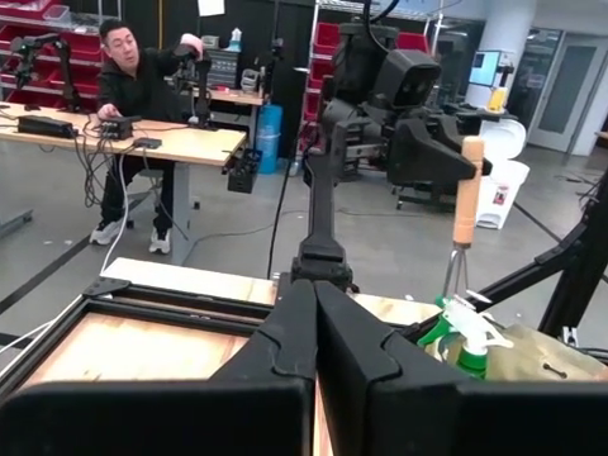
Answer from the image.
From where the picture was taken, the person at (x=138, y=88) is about 7.2 ft away.
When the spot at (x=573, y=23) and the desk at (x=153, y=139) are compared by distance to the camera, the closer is the desk at (x=153, y=139).
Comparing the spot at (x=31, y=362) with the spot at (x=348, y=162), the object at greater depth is the spot at (x=31, y=362).
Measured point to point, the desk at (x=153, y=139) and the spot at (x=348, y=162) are 6.1 ft apart.
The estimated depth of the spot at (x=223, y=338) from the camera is 2.1 ft.
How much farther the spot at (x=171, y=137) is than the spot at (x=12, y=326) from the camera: 1.3 ft.
